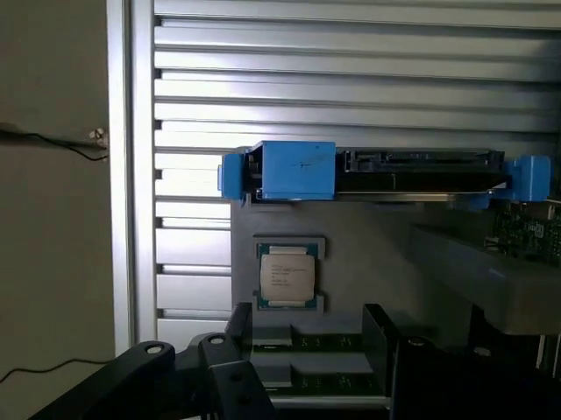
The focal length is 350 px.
How far from the camera would you say the blue bracket at (x=300, y=170) is? In centimeters, please. 12.0
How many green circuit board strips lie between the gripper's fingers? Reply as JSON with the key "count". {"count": 2}
Let me know the depth of point (x=143, y=165). In centimeters, please. 27.8
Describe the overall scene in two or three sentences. A gripper's view looks down on a work surface made of ridged metal profiles with a flat grey plate on it. A square computer chip sits in a holder on the plate, below a long dark part held by blue pieces. Circuit boards are visible at the right and bottom, and thin dark cables lie on the left.
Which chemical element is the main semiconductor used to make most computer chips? Silicon
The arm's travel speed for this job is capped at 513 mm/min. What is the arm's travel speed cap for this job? The travel speed is capped at 513 mm/min.
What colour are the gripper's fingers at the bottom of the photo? Black
depth of the cpu at (x=287, y=275)
In centimeters, please. 26.6
